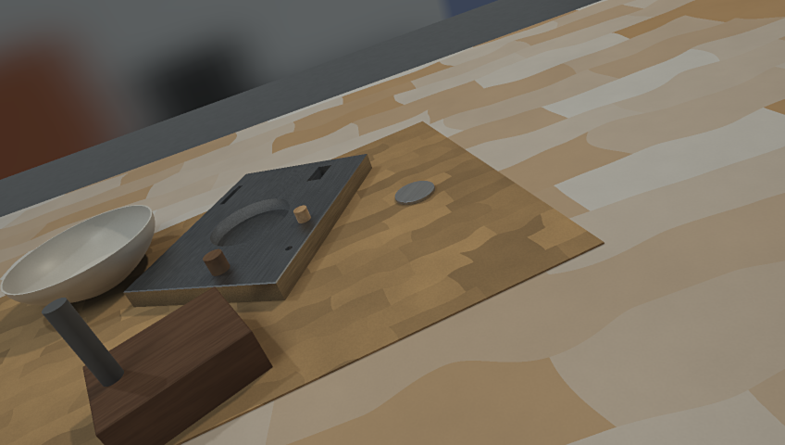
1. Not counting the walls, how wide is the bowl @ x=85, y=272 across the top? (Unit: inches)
approx. 3.6 in
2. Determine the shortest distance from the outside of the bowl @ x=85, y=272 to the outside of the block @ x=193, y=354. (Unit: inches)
approx. 3.3 in
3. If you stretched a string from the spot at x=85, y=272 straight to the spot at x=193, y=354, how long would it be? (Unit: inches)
approx. 5.0 in
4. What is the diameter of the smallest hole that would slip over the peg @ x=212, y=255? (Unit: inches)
approx. 0.4 in
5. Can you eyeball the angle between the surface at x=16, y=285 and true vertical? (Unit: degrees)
approx. 26 deg
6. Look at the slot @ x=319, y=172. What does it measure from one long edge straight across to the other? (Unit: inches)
approx. 0.4 in
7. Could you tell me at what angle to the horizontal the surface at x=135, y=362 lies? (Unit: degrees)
approx. 0 deg
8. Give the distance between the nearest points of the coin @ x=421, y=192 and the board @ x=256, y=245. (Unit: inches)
approx. 1.2 in
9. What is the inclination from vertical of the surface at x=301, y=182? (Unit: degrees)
approx. 90 deg
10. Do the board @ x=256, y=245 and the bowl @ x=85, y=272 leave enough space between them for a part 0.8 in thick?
no
